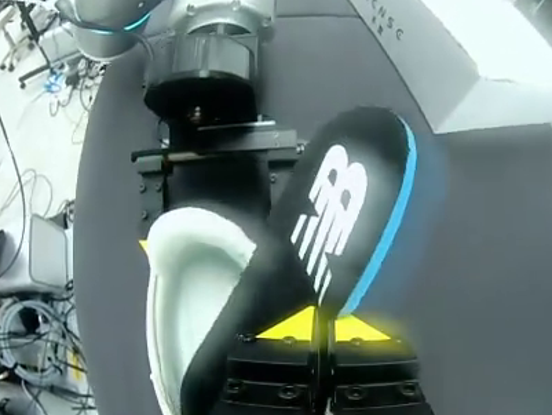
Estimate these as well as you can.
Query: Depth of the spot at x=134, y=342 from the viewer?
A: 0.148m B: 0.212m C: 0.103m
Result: B
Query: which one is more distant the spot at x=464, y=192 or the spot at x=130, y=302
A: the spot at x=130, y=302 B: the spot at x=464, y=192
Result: B
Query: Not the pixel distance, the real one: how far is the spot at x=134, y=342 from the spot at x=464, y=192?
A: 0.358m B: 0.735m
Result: A
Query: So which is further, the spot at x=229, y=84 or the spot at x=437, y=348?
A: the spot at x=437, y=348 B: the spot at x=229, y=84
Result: A
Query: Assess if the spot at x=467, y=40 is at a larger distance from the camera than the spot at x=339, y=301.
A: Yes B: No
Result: A
